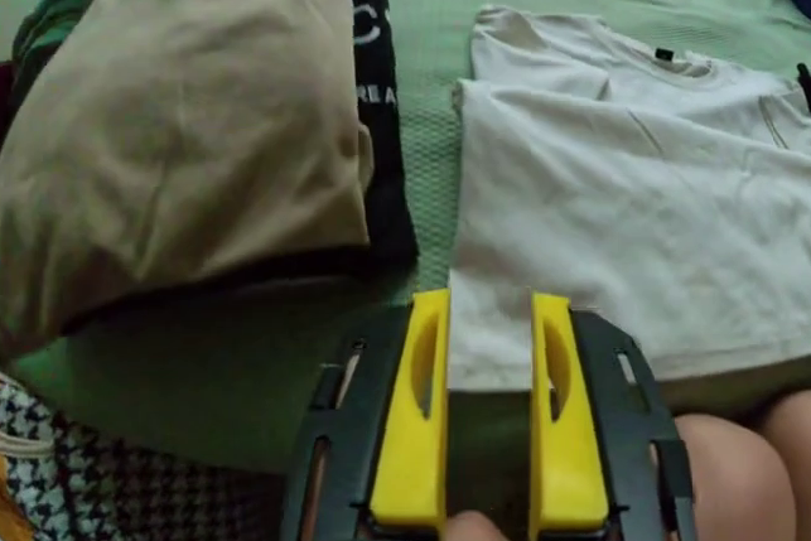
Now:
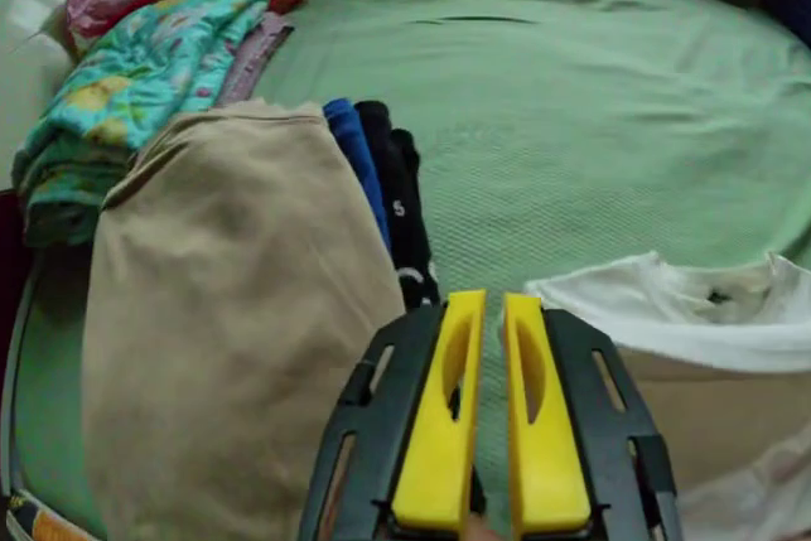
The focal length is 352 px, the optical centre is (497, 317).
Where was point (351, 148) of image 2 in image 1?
out of view
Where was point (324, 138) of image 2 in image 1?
out of view
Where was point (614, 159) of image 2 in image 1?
[585, 10]
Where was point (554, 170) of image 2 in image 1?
[524, 8]
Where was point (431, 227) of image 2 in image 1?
[399, 30]
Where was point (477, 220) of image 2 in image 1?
[444, 27]
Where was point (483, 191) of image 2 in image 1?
[453, 12]
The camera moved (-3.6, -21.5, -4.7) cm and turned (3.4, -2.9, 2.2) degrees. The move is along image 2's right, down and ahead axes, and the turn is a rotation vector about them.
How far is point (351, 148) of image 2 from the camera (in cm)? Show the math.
Same point in image 1: out of view, so can't triangulate
Estimated depth ≈ 27.9 cm
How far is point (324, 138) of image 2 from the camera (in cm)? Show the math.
Same point in image 1: out of view, so can't triangulate
Estimated depth ≈ 26.3 cm
